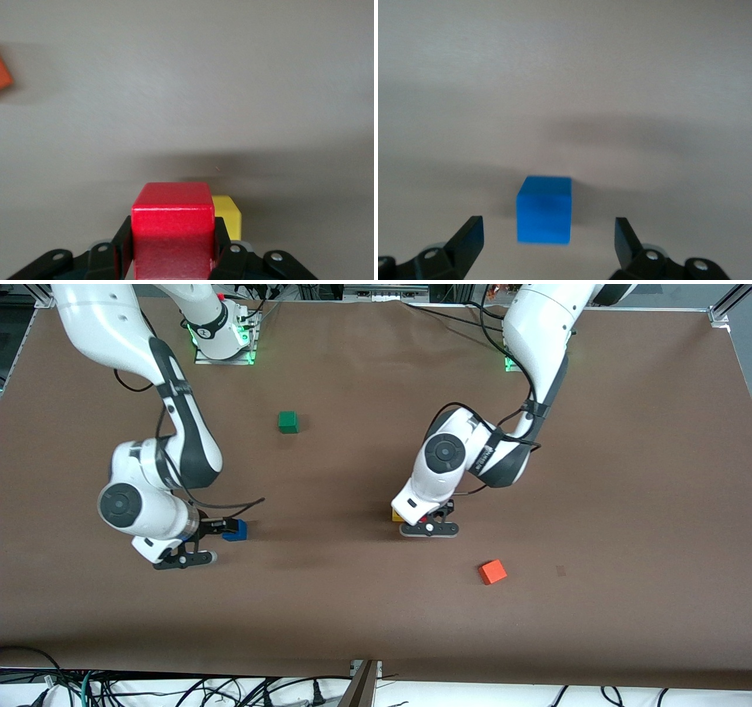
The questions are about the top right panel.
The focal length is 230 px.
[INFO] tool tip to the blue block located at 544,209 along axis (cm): 4.2
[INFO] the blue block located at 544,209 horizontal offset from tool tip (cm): 0.9 left
